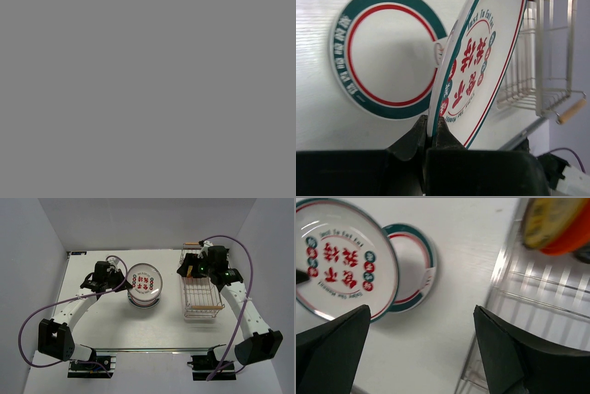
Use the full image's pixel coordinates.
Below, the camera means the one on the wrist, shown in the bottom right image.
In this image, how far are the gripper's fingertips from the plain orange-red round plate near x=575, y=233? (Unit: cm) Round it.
21 centimeters.

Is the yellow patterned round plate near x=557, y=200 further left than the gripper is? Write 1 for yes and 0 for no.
0

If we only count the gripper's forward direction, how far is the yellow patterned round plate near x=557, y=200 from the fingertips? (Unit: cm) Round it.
18 centimeters.

